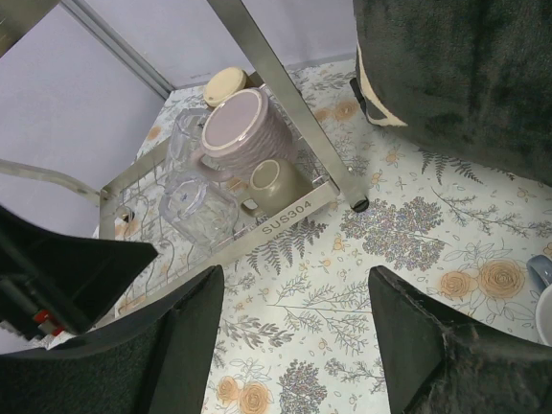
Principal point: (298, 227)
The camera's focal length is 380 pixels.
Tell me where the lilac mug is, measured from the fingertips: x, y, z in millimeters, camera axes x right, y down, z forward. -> -56, -124, 266
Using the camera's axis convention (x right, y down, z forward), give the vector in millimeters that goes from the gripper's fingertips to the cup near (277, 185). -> -22, -64, 257
